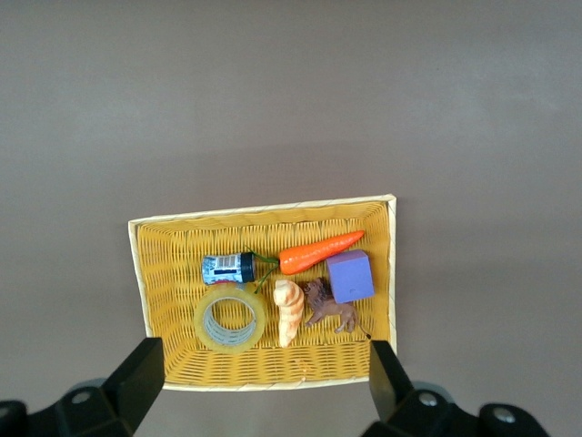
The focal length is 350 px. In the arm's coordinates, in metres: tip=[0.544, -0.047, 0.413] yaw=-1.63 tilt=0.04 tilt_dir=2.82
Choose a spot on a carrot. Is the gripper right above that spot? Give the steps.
Carrot: at (297, 259)
Spot straight below the gripper: (286, 220)
Offset right in the picture ≈ 0.017 m
Offset up in the picture ≈ -0.059 m
Picture right, in the arm's axes = (cos(yaw), sin(yaw)) = (cos(-1.63), sin(-1.63)) = (-0.059, -0.998)
Picture up, in the arm's axes = (-sin(yaw), cos(yaw)) = (0.998, -0.059)
Move = offset right × picture right + offset up × picture up = 0.017 × (-0.059, -0.998) + (-0.059) × (0.998, -0.059) = (-0.060, -0.013) m
New position = tip + move = (0.544, -0.047) + (-0.060, -0.013) = (0.484, -0.060) m
Distance to move = √((-0.060)² + (-0.013)²) = 0.061 m
Lined up (within 0.02 m)? 0.061 ≥ 0.02, so no
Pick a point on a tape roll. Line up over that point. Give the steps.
Tape roll: at (225, 340)
Spot straight below the gripper: (286, 220)
Offset right in the picture ≈ -0.102 m
Offset up in the picture ≈ -0.191 m
Picture right, in the arm's axes = (cos(yaw), sin(yaw)) = (cos(-1.63), sin(-1.63)) = (-0.059, -0.998)
Picture up, in the arm's axes = (-sin(yaw), cos(yaw)) = (0.998, -0.059)
Move = offset right × picture right + offset up × picture up = -0.102 × (-0.059, -0.998) + (-0.191) × (0.998, -0.059) = (-0.185, 0.113) m
New position = tip + move = (0.544, -0.047) + (-0.185, 0.113) = (0.359, 0.066) m
Distance to move = √((-0.185)² + 0.113²) = 0.217 m
Lined up already (within 0.02 m)? 0.217 ≥ 0.02, so no
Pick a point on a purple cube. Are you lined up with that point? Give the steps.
Purple cube: at (348, 268)
Spot straight below the gripper: (286, 220)
Offset right in the picture ≈ 0.092 m
Offset up in the picture ≈ -0.067 m
Picture right, in the arm's axes = (cos(yaw), sin(yaw)) = (cos(-1.63), sin(-1.63)) = (-0.059, -0.998)
Picture up, in the arm's axes = (-sin(yaw), cos(yaw)) = (0.998, -0.059)
Move = offset right × picture right + offset up × picture up = 0.092 × (-0.059, -0.998) + (-0.067) × (0.998, -0.059) = (-0.072, -0.088) m
New position = tip + move = (0.544, -0.047) + (-0.072, -0.088) = (0.472, -0.135) m
Distance to move = √((-0.072)² + (-0.088)²) = 0.114 m
Lined up (within 0.02 m)? 0.114 ≥ 0.02, so no
